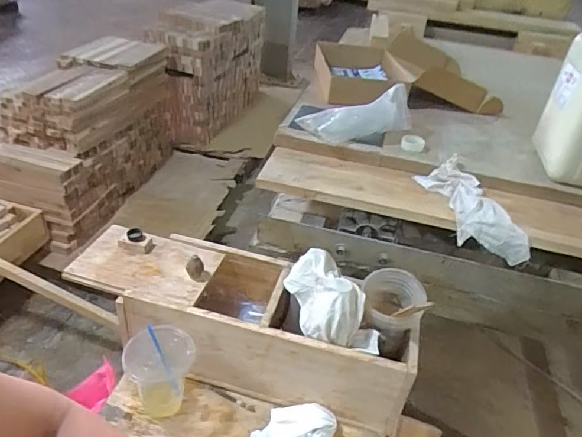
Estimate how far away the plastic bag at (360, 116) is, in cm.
99.2
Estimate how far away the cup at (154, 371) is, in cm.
80.6
